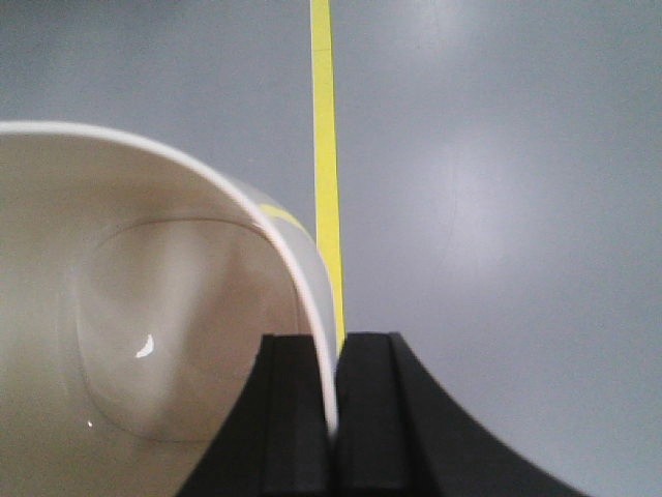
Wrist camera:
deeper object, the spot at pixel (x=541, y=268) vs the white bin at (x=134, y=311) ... The spot at pixel (x=541, y=268)
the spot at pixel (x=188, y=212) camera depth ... 0.168m
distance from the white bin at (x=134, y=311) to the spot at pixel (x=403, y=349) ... 0.120m
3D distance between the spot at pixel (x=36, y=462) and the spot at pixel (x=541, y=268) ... 1.137m
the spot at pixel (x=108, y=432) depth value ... 0.185m
